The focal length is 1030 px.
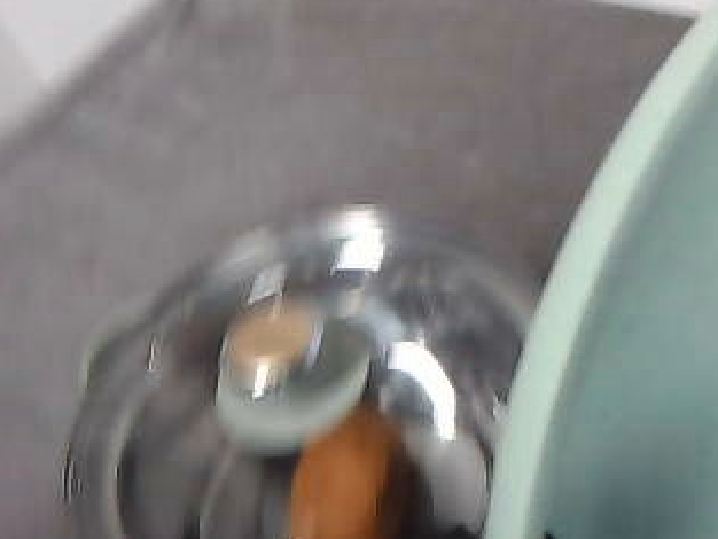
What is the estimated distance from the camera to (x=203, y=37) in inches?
38.24

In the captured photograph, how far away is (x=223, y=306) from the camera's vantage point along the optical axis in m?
0.541

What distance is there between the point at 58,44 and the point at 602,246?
62.47 inches

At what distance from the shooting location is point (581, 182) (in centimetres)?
71.1

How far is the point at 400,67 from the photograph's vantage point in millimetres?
859

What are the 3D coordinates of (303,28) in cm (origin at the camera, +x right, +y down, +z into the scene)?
(-4.7, -21.1, 93.6)

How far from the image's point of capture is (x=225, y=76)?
3.026 feet

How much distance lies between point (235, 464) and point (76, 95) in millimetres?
516

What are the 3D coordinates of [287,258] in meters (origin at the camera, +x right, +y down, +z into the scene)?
(-0.037, -0.006, 0.551)

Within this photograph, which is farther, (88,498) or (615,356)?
(88,498)

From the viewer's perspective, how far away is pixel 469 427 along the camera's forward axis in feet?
1.873

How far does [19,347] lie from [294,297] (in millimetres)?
305

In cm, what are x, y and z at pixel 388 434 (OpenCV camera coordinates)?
(1.5, 8.3, 51.9)

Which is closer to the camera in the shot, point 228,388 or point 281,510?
point 228,388

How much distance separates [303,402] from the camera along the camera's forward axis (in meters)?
0.438

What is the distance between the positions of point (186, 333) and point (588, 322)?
45.3 cm

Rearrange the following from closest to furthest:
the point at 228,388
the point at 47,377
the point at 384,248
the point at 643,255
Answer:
the point at 643,255, the point at 228,388, the point at 384,248, the point at 47,377

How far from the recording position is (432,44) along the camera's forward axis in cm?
86.6

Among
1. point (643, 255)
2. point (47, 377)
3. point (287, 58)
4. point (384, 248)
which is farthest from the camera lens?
point (287, 58)

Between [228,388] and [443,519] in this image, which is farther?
[443,519]

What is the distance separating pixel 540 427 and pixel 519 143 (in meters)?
0.675

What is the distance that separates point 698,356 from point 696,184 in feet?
0.079

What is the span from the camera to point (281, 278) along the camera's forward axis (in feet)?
1.807
